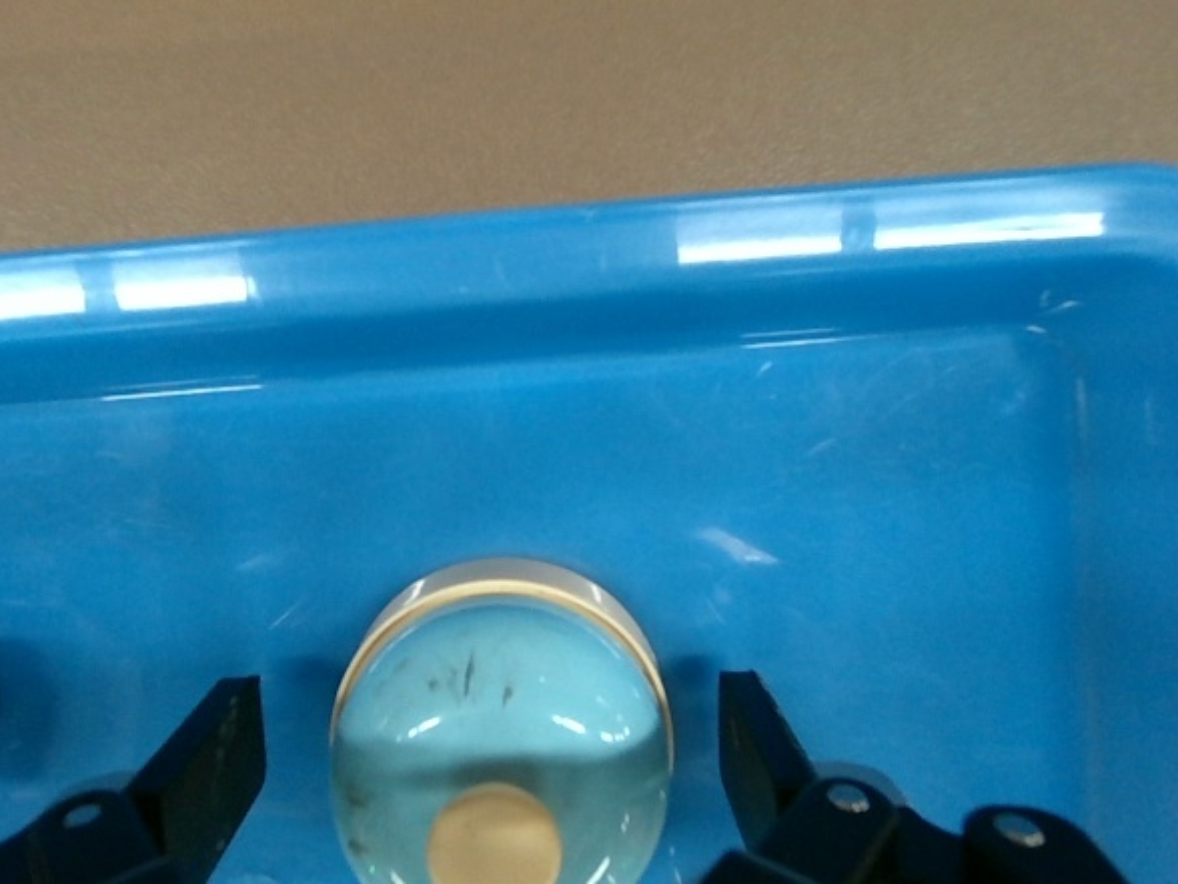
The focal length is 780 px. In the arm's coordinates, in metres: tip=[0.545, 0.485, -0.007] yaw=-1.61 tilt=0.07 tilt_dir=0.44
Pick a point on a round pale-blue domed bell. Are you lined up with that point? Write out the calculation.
Round pale-blue domed bell: at (505, 728)
Spot straight below the gripper: (490, 688)
Error right in the picture ≈ 0.006 m
Error up in the picture ≈ 0.011 m (as if seen from straight overhead; perspective puts the point's pixel below the landing spot)
Picture right, in the arm's axes = (cos(yaw), sin(yaw)) = (cos(-1.61), sin(-1.61)) = (-0.039, -0.999)
Picture up, in the arm's axes = (-sin(yaw), cos(yaw)) = (0.999, -0.039)
Move = error right × picture right + error up × picture up = 0.006 × (-0.039, -0.999) + 0.011 × (0.999, -0.039) = (0.011, -0.006) m
Target = tip + move = (0.545, 0.485) + (0.011, -0.006) = (0.556, 0.479) m
Length of the move = √(0.011² + (-0.006)²) = 0.013 m
Lined up (within 0.02 m)? 0.013 < 0.02, so yes
